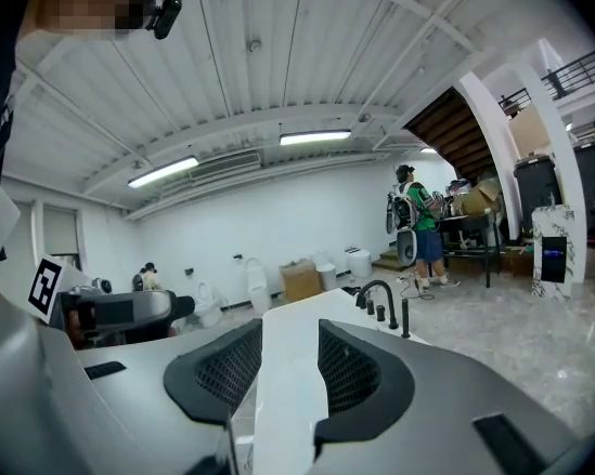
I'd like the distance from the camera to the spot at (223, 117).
68.5 inches
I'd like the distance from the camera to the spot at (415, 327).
51.5 inches
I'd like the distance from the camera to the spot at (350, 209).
149.7 inches
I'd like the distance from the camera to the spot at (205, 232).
125.6 inches
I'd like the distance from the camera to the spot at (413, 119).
93.8 inches
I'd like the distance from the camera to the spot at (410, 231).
67.3 inches
